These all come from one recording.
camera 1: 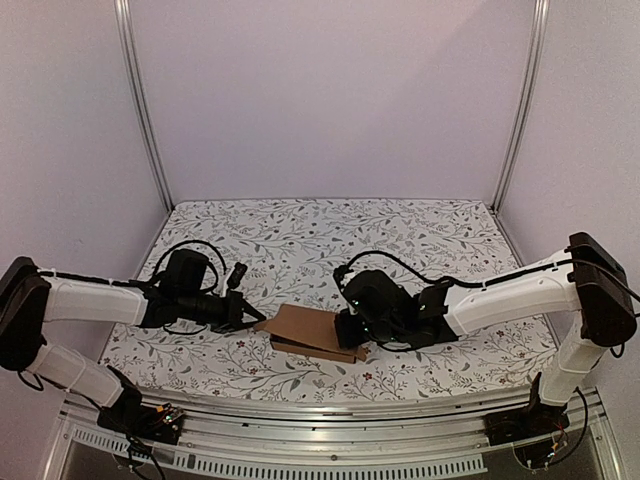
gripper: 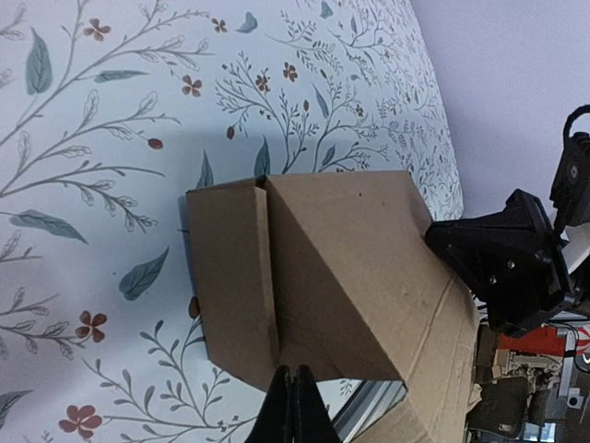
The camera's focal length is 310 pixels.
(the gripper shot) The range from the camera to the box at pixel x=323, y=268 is 4.2 inches.
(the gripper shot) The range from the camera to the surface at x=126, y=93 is 5.2 inches.
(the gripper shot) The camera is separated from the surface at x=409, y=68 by 18.3 inches.
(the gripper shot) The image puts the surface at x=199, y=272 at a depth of 5.7 inches.
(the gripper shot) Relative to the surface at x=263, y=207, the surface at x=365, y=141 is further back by 7.5 inches.
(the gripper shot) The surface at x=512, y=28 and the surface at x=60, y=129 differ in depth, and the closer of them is the surface at x=60, y=129.
